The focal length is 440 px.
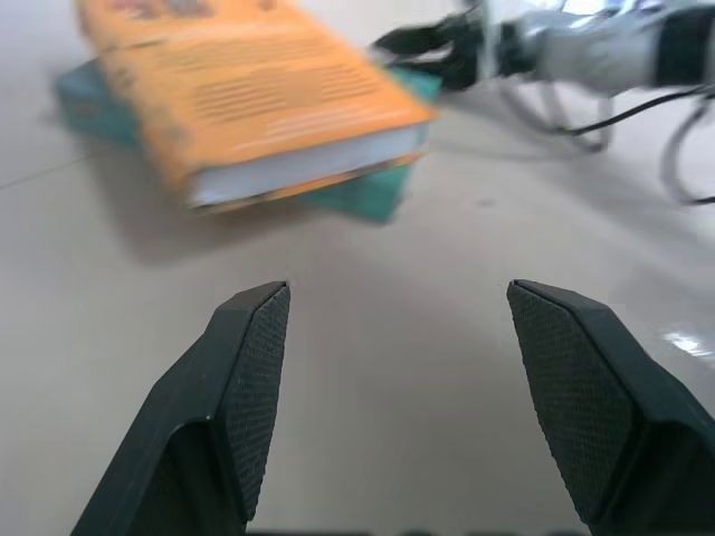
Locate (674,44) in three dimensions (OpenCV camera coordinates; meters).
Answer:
(0.233, -0.167, 0.320)

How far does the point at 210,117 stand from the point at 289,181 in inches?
2.03

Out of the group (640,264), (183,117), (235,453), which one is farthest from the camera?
(640,264)

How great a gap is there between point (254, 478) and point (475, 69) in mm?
413

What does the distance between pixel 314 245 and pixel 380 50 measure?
279 millimetres

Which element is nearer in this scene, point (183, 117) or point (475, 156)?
point (183, 117)

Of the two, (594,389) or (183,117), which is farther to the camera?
(183,117)

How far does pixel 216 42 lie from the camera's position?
0.282m

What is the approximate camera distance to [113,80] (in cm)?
25.9

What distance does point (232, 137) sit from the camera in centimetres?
21.9

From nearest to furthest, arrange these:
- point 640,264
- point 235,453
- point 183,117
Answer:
point 235,453 → point 183,117 → point 640,264

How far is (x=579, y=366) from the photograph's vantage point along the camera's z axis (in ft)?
0.237

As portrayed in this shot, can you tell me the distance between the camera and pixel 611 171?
1.207ft

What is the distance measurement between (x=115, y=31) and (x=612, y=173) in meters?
0.382

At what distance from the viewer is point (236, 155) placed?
211 mm

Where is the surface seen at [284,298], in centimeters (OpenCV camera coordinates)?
(-1.6, 0.6, 9.8)

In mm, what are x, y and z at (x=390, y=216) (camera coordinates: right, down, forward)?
(21, -35, 282)

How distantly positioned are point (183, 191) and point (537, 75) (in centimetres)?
34.1

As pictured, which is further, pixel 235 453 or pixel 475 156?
pixel 475 156

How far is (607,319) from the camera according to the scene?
0.241 ft

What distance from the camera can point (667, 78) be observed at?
1.087ft

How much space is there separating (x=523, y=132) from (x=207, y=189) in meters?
0.291

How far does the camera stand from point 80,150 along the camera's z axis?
0.895ft
